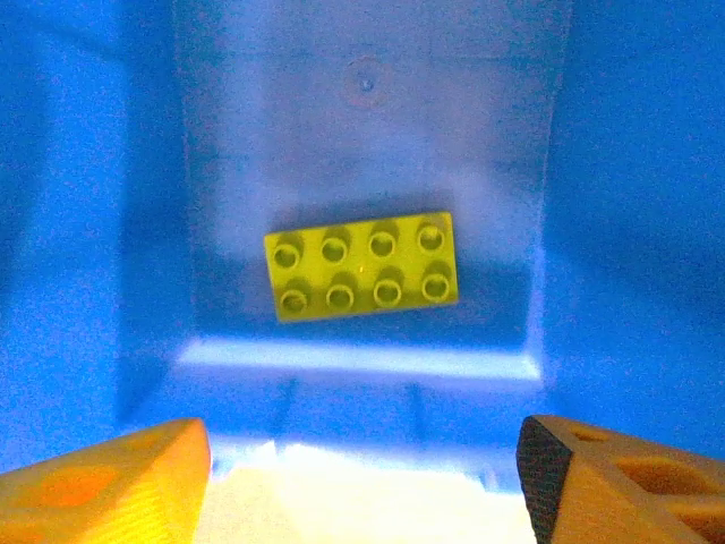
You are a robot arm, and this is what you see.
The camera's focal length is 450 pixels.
Please say distance from gripper finger tip until the lime-green lego seen at (363, 266). Give it in cm.
Answer: 7.2
